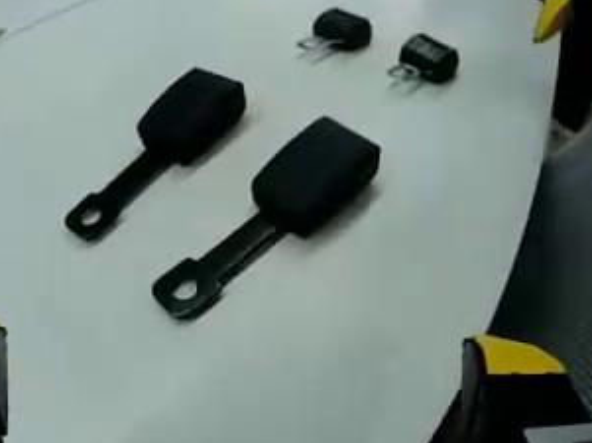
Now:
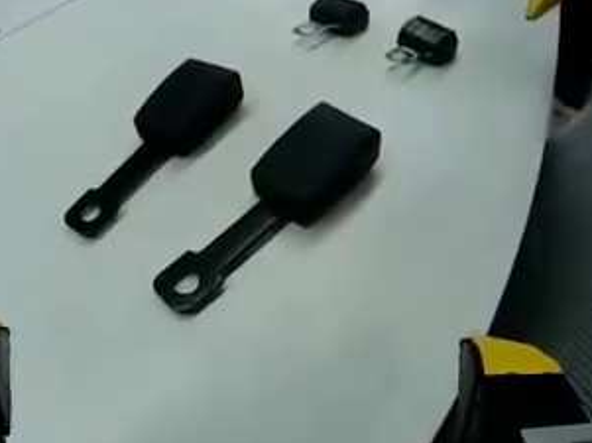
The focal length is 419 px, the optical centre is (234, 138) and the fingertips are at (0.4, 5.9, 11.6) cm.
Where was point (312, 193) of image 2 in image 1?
[311, 205]
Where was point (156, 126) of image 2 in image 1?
[159, 134]
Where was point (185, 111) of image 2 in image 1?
[189, 119]
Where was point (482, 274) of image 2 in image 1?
[477, 289]
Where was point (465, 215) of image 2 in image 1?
[461, 231]
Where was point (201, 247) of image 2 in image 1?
[200, 254]
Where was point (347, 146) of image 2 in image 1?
[346, 160]
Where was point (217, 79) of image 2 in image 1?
[221, 89]
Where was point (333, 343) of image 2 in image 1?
[329, 355]
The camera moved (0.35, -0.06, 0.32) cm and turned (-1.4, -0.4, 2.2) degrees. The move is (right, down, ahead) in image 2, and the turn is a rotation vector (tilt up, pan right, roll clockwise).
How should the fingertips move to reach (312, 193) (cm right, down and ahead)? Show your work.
Match in image 1: (311, 205)
Lens distortion: small
Without the rotation = (311, 205) rotated by (1.4, 0.4, -2.2) degrees = (316, 192)
Shift in x = 316 − 312 = 4 px, too small to triangulate
Depth ≈ 22.8 cm
Right of the camera = (x − centre x) × depth ÷ focal length = (312 − 234) × 22.8 ÷ 419 = 4.2 cm
Down from the camera = (y − centre y) × depth ÷ focal length = (193 − 138) × 22.8 ÷ 419 = 3.0 cm
Offset = (right, down, depth) − fingertips = (4.2, 3.0, 22.8) − (0.4, 5.9, 11.6) = (3.8, -2.9, 11.2) cm
Is that point where the fingertips would close? no
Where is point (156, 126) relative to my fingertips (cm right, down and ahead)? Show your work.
Match in image 1: (159, 134)
Lens distortion: small
Without the rotation = (159, 134) rotated by (1.4, 0.4, -2.2) degrees = (162, 127)
Shift in x = 162 − 156 = 6 px, too small to triangulate
Depth ≈ 28.1 cm
Right of the camera = (x − centre x) × depth ÷ focal length = (156 − 234) × 28.1 ÷ 419 = -5.2 cm
Down from the camera = (y − centre y) × depth ÷ focal length = (126 − 138) × 28.1 ÷ 419 = -0.8 cm
Offset = (right, down, depth) − fingertips = (-5.2, -0.8, 28.1) − (0.4, 5.9, 11.6) = (-5.6, -6.7, 16.5) cm
Is that point where the fingertips would close? no
